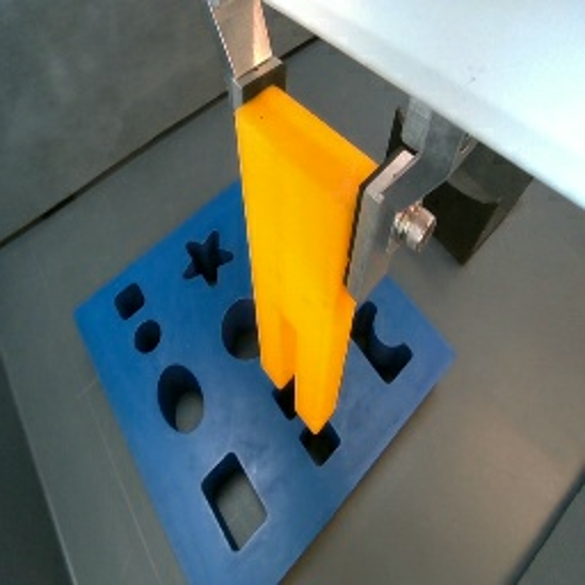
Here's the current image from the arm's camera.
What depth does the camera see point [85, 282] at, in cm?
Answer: 37.4 cm.
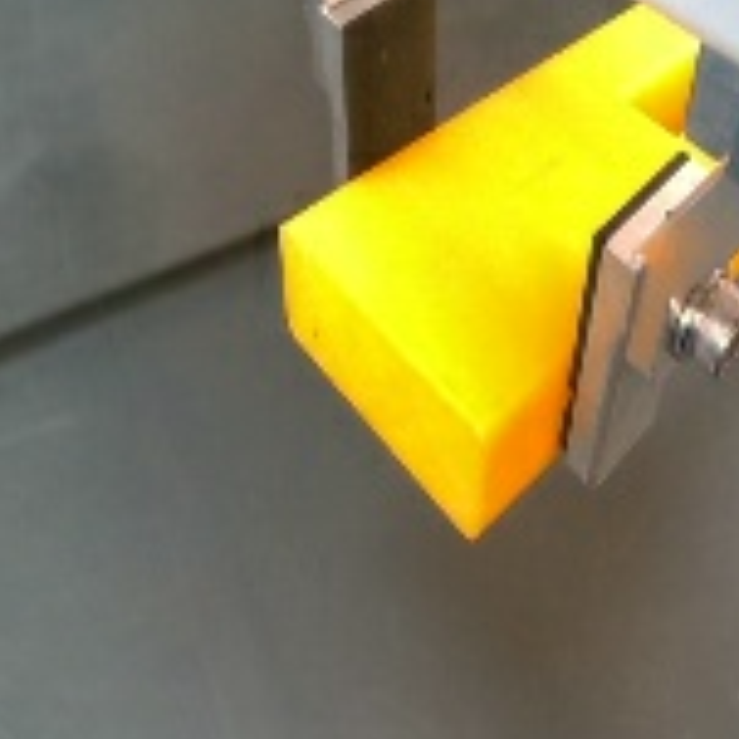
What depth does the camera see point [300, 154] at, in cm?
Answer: 28.1 cm.
